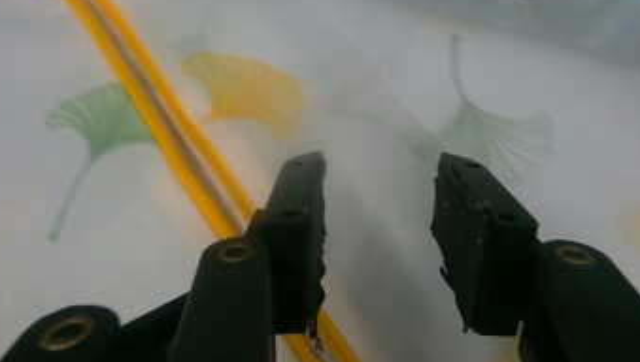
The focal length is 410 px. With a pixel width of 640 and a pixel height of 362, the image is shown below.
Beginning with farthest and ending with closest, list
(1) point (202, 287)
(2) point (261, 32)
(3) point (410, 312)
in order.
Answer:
1. (2) point (261, 32)
2. (3) point (410, 312)
3. (1) point (202, 287)

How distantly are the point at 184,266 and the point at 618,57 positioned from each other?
0.193 m

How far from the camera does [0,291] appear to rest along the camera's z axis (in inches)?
5.45

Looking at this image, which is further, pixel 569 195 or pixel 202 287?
pixel 569 195

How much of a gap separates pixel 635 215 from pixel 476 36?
0.094 m

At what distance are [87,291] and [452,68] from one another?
0.157 metres

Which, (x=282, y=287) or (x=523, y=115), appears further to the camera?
(x=523, y=115)

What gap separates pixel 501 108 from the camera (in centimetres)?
15.9

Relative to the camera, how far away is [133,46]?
176mm

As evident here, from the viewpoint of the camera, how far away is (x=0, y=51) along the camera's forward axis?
0.584ft

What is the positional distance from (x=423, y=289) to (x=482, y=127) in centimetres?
6.8

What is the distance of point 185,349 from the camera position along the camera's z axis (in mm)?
52

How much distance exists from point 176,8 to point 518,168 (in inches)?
6.28

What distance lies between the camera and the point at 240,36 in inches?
6.94

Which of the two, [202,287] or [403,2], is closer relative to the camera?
[202,287]

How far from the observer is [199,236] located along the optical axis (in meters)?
0.143

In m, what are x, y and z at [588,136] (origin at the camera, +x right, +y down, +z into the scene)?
(0.104, -0.017, 0.153)

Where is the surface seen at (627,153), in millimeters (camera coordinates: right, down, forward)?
(117, -10, 150)

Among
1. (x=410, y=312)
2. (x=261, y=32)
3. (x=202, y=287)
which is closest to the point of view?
(x=202, y=287)

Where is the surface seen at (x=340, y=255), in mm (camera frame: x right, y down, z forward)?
(7, 25, 138)

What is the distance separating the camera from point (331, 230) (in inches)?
5.55

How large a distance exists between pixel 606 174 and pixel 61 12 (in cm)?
23.7

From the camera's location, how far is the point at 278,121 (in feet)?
0.522
